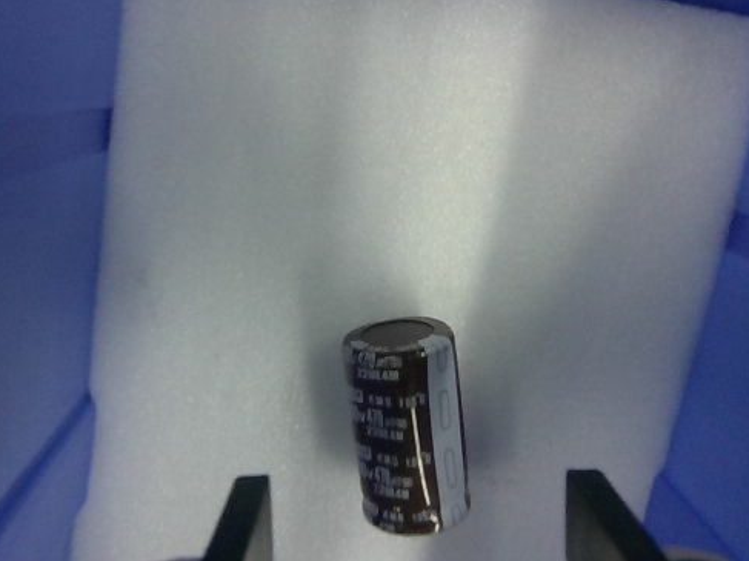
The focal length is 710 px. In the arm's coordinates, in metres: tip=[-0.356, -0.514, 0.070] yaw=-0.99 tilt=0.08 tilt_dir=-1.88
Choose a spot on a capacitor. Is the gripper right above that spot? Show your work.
Capacitor: pixel (402, 372)
Spot straight below the gripper: (402, 443)
Offset right in the picture ≈ 0.000 m
Offset up in the picture ≈ 0.020 m
Picture right, in the arm's axes = (cos(yaw), sin(yaw)) = (cos(-0.99), sin(-0.99)) = (0.549, -0.836)
Picture up, in the arm's axes = (-sin(yaw), cos(yaw)) = (0.836, 0.549)
Move = offset right * picture right + offset up * picture up = 0.000 * (0.549, -0.836) + 0.020 * (0.836, 0.549) = (0.017, 0.011) m
New position = tip + move = (-0.356, -0.514) + (0.017, 0.011) = (-0.339, -0.503) m
Length of the move = sqrt(0.017^2 + 0.011^2) = 0.02025 m
Lined up (within 0.02 m)? 0.02025 >= 0.02, so no
